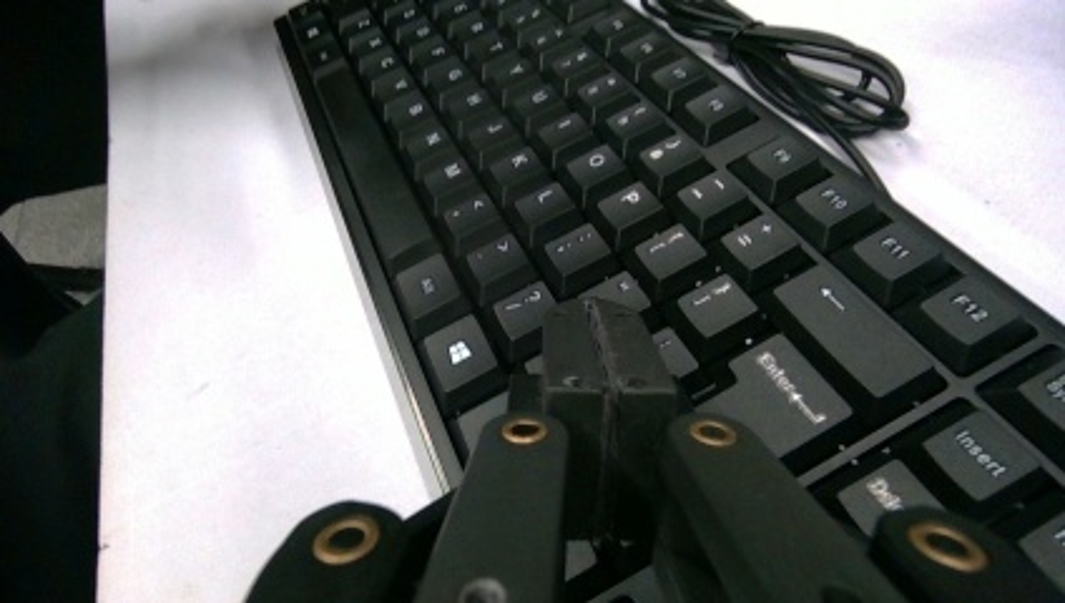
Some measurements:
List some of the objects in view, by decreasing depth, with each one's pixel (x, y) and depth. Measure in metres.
1. coiled black cable: [835, 86]; 0.177 m
2. black computer keyboard: [493, 164]; 0.168 m

